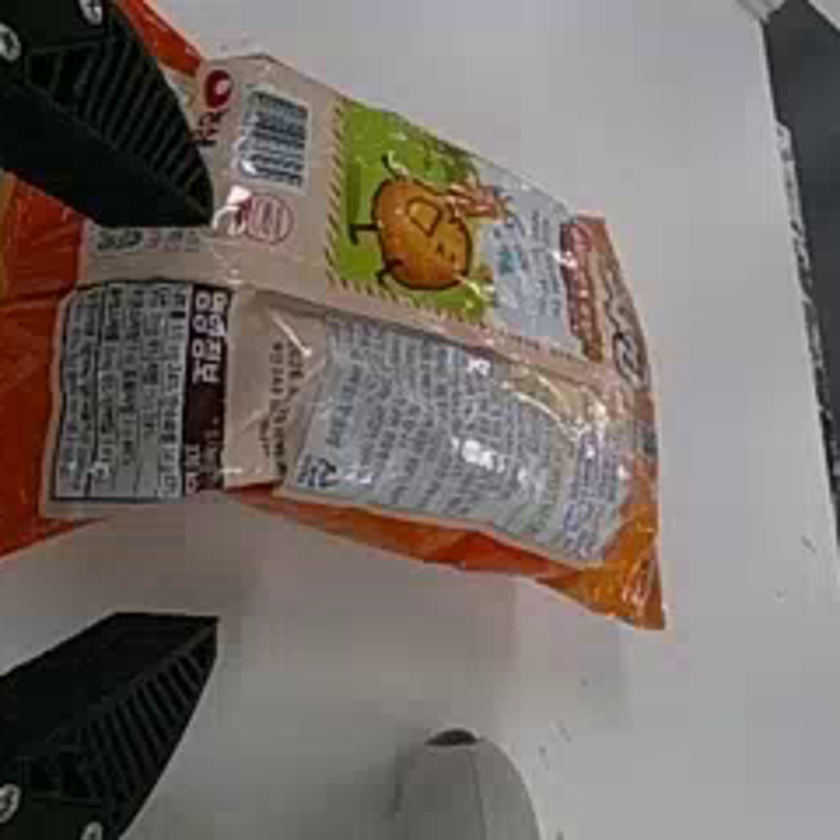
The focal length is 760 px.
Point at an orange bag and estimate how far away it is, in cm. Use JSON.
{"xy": [400, 411], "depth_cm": 20.4}
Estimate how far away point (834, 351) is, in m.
2.171
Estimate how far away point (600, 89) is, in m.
0.446
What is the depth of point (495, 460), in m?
0.220
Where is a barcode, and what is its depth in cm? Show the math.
Pixel: (274, 117)
Edges: (246, 138), (306, 138)
Size in pixels = 306 - 246 = 60 px
True size ~ 1.6 cm
Depth = focal length * true size / size in pixels = 760 * 1.6 / 60 = 20.3 cm
